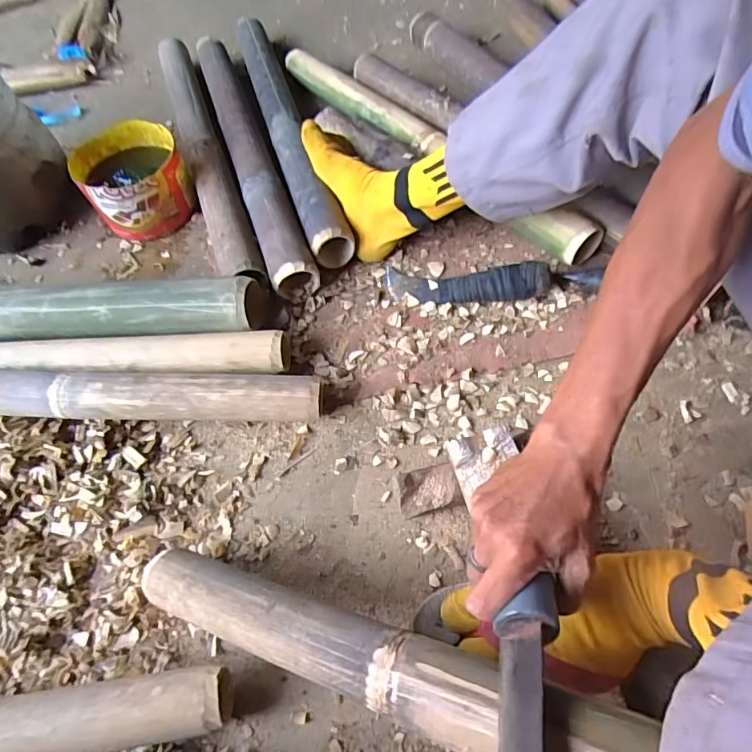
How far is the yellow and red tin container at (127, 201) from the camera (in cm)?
76.1
